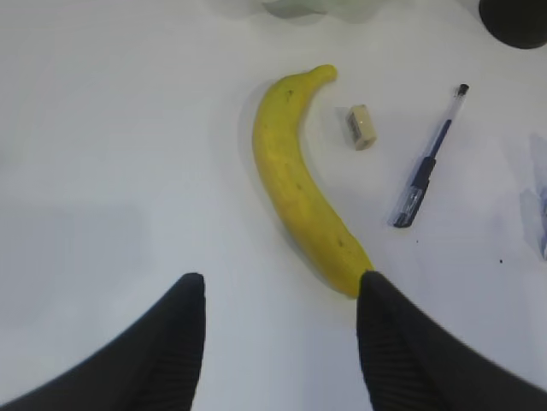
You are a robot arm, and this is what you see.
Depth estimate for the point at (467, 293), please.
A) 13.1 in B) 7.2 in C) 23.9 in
A)
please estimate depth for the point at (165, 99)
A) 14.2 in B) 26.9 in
A)
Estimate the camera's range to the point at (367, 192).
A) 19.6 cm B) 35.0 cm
B)
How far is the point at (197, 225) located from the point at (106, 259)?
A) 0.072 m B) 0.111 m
A)
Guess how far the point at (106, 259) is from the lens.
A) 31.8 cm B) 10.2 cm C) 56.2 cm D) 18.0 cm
A)
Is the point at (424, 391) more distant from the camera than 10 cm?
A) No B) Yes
A)
